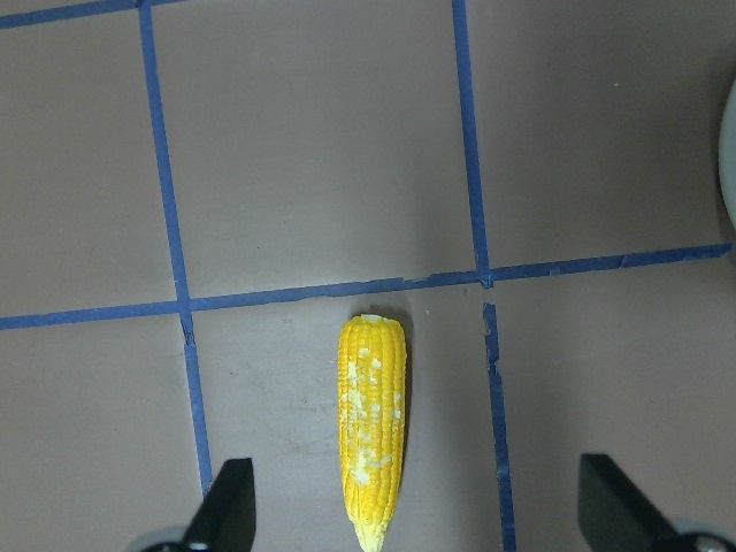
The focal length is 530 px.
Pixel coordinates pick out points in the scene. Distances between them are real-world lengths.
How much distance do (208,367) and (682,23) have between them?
445 millimetres

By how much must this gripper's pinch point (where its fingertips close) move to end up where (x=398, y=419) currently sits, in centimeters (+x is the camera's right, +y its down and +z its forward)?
(0.6, 4.6, 22.4)

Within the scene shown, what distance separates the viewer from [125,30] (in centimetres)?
41.4

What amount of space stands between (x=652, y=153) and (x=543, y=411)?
212mm

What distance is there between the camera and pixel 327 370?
0.425 meters

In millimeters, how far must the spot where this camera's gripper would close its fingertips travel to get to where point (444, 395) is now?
267

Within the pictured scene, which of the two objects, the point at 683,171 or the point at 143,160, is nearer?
the point at 683,171

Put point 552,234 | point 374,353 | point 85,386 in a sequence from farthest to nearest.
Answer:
point 85,386, point 552,234, point 374,353

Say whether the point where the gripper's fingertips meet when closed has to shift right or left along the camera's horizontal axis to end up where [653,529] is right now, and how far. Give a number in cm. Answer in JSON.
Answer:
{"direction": "right", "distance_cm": 4.6}

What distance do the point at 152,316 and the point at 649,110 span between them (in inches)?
16.36

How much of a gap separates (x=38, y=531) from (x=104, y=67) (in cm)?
39.3

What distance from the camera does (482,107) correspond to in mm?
401

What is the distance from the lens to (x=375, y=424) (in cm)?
37.6

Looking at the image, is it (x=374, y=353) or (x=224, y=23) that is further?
(x=224, y=23)

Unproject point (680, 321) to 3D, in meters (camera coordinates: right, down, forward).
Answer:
(0.234, 0.035, 0.404)

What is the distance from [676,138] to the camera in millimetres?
394

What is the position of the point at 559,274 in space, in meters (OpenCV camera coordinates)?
(0.142, -0.001, 0.407)

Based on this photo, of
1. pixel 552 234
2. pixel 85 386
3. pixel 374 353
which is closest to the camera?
pixel 374 353

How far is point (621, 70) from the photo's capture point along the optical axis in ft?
1.287

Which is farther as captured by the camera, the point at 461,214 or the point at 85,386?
the point at 85,386

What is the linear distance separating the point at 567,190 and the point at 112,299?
370 millimetres

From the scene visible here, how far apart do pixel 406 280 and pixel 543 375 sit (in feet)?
0.426

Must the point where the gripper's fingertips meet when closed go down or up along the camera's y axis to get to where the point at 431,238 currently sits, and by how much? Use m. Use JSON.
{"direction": "up", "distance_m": 0.087}

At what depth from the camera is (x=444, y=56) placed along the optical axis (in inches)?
15.74

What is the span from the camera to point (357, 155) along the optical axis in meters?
0.410

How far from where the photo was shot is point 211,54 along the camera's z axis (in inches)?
16.19

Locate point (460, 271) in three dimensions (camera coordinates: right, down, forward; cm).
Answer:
(6.8, -0.3, 41.2)
